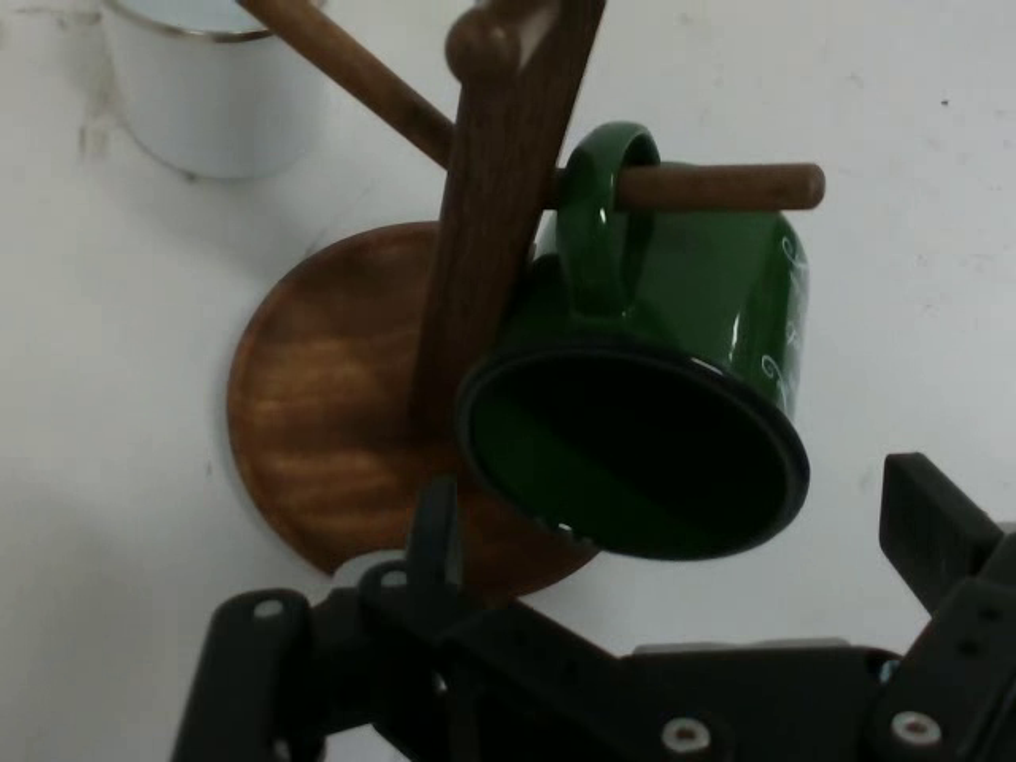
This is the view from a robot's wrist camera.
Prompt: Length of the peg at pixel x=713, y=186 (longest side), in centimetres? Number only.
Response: 4.3

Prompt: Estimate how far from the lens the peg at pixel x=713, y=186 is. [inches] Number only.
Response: 8.0

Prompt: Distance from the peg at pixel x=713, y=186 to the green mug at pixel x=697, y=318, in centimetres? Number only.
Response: 3.2

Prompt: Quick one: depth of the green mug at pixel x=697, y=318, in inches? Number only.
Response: 8.7

